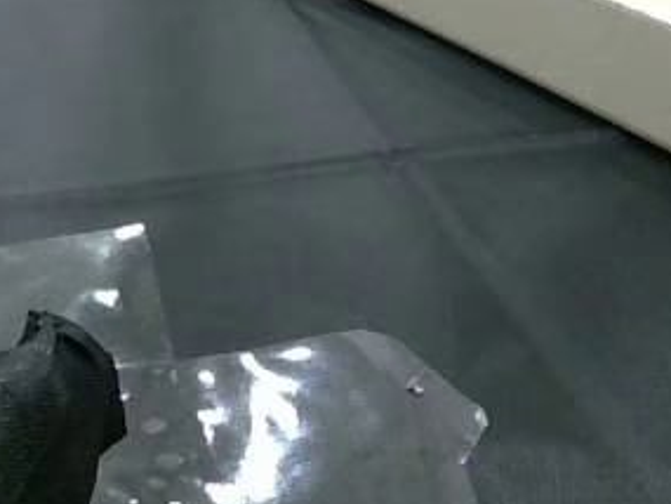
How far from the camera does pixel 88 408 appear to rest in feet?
0.32

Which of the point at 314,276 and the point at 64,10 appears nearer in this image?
the point at 314,276

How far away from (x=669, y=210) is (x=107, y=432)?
0.19m

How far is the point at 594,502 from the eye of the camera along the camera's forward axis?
0.554 feet

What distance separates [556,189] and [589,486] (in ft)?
0.34

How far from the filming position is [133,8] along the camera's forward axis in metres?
0.35

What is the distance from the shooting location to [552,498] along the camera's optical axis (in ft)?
0.56

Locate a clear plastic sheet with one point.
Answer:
(187, 425)

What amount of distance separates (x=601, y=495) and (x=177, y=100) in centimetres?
17.7

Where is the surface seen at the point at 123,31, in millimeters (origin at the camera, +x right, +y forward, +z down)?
(-72, 332, -75)

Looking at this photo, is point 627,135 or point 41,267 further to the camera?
point 627,135

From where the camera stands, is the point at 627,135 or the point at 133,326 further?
the point at 627,135

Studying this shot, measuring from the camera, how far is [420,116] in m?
0.29

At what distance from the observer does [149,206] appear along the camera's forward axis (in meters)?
0.24

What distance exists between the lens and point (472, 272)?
0.23 meters

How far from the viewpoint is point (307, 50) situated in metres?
0.33

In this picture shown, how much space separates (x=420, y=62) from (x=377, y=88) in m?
0.03

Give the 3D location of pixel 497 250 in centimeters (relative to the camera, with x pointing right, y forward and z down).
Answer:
(3.9, 23.3, 0.0)
